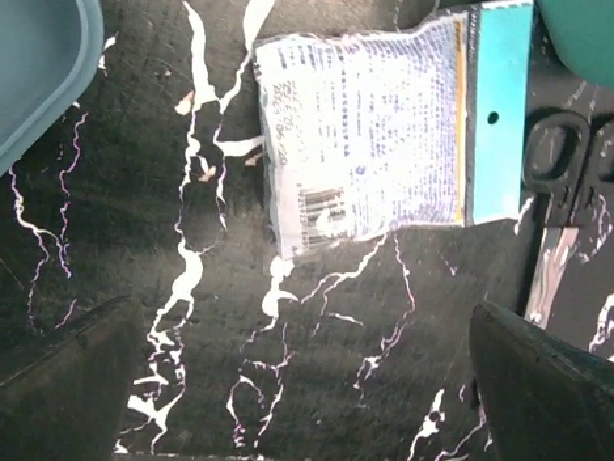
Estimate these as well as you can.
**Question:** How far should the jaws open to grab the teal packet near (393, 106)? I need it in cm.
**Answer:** ~6.8 centimeters

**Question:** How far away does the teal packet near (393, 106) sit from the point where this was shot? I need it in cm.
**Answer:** ~18.2 centimeters

